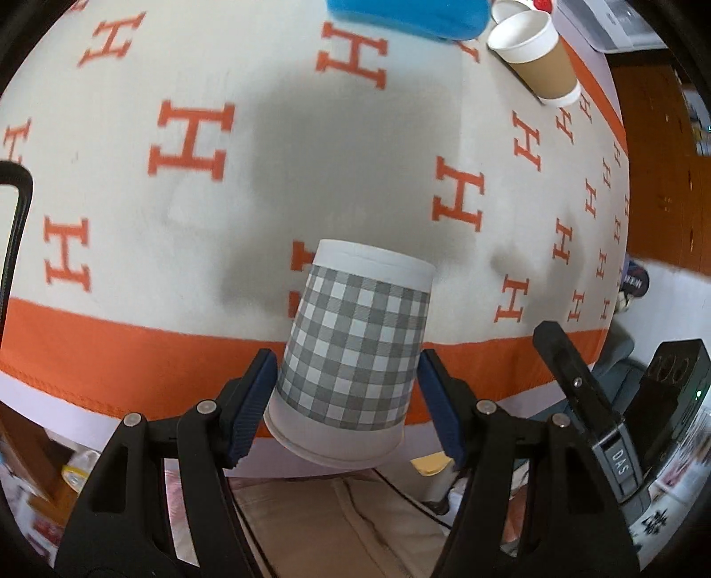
Q: the grey-and-white checked paper cup @ [339, 402] how wide
I need it in millimetres. A rough figure will do. Leave out the unit.
A: 54
Q: Depth of the grey-and-white checked paper cup @ [339, 402] from the viewer? I need it in millimetres. A rough figure will do. Leave out the unit.
A: 95
